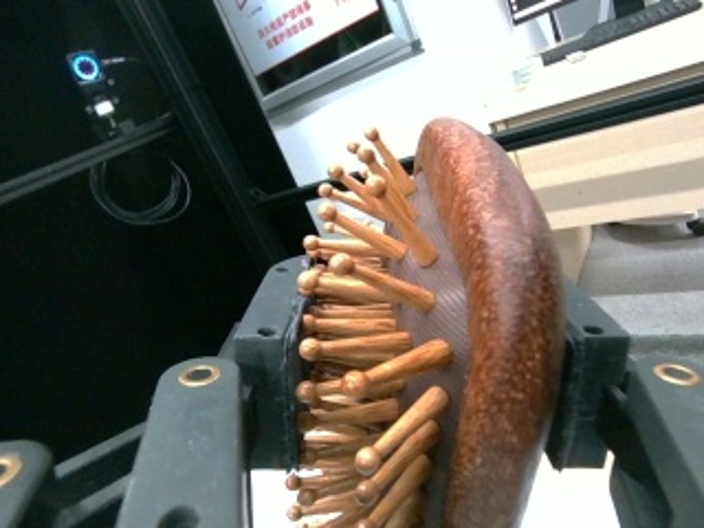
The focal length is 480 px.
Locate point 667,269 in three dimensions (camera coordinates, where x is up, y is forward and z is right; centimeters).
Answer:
(-1.7, 147.2, 100.1)

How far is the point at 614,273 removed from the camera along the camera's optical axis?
1567mm

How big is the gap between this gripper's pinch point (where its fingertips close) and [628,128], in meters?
1.226

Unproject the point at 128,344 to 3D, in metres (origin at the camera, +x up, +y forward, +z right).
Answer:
(-0.223, 1.346, -0.619)

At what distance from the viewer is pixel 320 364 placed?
91 mm

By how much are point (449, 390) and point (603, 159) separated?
1288 mm

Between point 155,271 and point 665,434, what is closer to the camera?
point 665,434

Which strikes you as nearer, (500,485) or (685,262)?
(500,485)

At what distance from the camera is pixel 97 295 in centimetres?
129.7

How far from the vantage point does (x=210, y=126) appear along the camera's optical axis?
54.82 inches

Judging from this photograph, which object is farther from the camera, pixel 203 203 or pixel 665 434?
pixel 203 203

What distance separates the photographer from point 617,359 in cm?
7.8

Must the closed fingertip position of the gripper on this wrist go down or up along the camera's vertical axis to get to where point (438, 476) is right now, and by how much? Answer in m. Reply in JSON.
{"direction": "down", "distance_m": 0.030}

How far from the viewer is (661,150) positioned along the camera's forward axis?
1098 mm

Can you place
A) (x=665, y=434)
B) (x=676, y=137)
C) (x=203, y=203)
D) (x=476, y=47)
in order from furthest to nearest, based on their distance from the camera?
(x=203, y=203) > (x=476, y=47) > (x=676, y=137) > (x=665, y=434)

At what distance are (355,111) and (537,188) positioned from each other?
0.573 m

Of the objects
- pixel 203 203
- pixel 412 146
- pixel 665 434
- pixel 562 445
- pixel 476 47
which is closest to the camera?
pixel 665 434

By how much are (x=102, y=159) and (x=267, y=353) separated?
1.366 metres

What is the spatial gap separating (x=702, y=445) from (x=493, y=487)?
1.07 inches

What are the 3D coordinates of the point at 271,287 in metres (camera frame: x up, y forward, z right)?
(-0.005, 0.100, -0.017)

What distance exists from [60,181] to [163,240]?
1.020 ft

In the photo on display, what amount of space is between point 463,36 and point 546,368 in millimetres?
1281

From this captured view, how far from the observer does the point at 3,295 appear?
44.76 inches

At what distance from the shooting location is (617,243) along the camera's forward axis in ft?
5.627

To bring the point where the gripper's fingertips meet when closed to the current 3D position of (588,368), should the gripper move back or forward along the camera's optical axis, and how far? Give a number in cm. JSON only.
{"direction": "back", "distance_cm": 3.3}

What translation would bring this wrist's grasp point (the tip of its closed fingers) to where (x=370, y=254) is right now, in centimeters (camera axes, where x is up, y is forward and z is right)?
(0.9, 0.0, -0.8)

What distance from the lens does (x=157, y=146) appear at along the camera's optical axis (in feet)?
4.666
